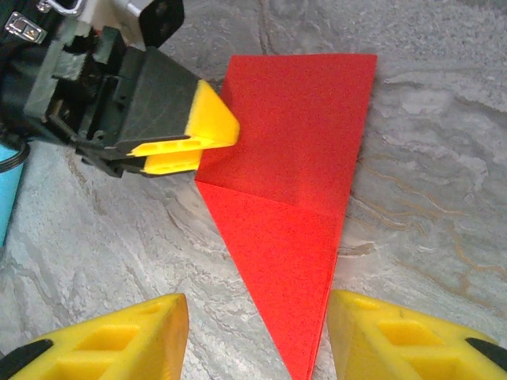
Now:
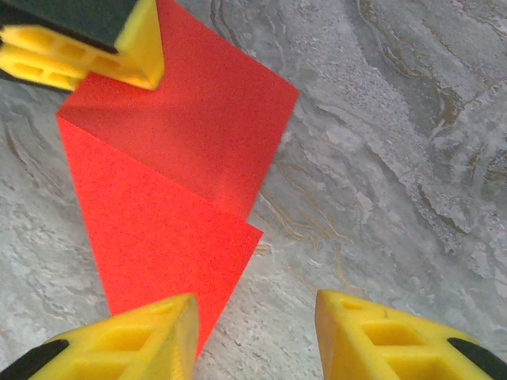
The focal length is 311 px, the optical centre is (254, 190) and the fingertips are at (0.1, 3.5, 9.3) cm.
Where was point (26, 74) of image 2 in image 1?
[163, 171]
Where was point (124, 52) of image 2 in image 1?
[195, 135]
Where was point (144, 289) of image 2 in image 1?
[274, 297]
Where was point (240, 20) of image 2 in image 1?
[287, 42]
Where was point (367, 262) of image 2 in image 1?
[495, 233]
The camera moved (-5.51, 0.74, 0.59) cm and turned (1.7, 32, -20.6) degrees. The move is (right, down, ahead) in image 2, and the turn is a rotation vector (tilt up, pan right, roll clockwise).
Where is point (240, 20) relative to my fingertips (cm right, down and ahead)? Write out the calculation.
In image 1: (287, 42)
Lens distortion: small
With the camera's turn undone = (287, 42) rotated by (-1.7, -32, 20.6) degrees = (162, 35)
Shift in x = 162 - 240 = -78 px
Pixels from centre = 162 - 254 = -92 px
Depth = (focal length * move right - pixels from centre * move ahead) / shift = (311 * (-5.51) - (-92) * 0.59) / (-78) = (-1713.61 - (-54.28)) / (-78) = -1659.33 / (-78) = 21.3 cm
Right of the camera = (x - centre x) * depth / focal length = (240 - 254) * 21.3 / 311 = -1.0 cm
Down from the camera = (y - centre y) * depth / focal length = (20 - 190) * 21.3 / 311 = -11.6 cm
From the fingertips = (right, down, depth) - fingertips = (-1.0, -11.6, 21.3) - (0.1, 3.5, 9.3) = (-1.1, -15.1, 12.0) cm
Would closing now pinch that exact spot? no
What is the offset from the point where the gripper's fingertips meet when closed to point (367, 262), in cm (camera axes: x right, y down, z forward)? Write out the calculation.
In image 1: (495, 233)
Lens distortion: small
With the camera's turn undone = (495, 233) rotated by (-1.7, -32, 20.6) degrees = (265, 272)
Shift in x = 265 - 367 = -102 px
Pixels from centre = 265 - 254 = 11 px
Depth = (focal length * move right - pixels from centre * move ahead) / shift = (311 * (-5.51) - 11 * 0.59) / (-102) = (-1713.61 - 6.49) / (-102) = -1720.1 / (-102) = 16.9 cm
Right of the camera = (x - centre x) * depth / focal length = (367 - 254) * 16.9 / 311 = 6.1 cm
Down from the camera = (y - centre y) * depth / focal length = (262 - 190) * 16.9 / 311 = 3.9 cm
From the fingertips = (right, down, depth) - fingertips = (6.1, 3.9, 16.9) - (0.1, 3.5, 9.3) = (6.0, 0.4, 7.6) cm
Would closing now pinch that exact spot? no
